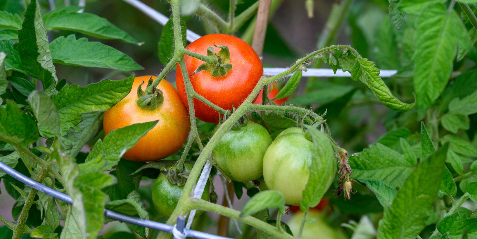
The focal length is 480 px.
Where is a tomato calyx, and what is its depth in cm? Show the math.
Position in the image: (220, 63)
Edges: (189, 76), (229, 50)
Size in the image = sqrt((229 - 189)^2 + (76 - 50)^2) = 48 px
Real size: about 4.1 cm
Distance = focal length * real size / size in the image = 480 * 4.1 / 48 = 41.0 cm
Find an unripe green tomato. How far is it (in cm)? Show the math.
Position in the image: (288, 164)
Edges: (286, 202), (291, 128)
Size in the image = sqrt((291 - 286)^2 + (202 - 128)^2) = 74 px
Real size: about 5.7 cm
Distance = focal length * real size / size in the image = 480 * 5.7 / 74 = 37.0 cm
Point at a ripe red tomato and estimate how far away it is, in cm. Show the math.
Position in the image: (220, 84)
Edges: (188, 106), (249, 45)
Size in the image = sqrt((249 - 188)^2 + (106 - 45)^2) = 86 px
Real size: about 7.6 cm
Distance = focal length * real size / size in the image = 480 * 7.6 / 86 = 42.4 cm
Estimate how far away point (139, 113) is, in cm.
41.1
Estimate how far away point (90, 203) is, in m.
0.309
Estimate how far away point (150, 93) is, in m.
0.410
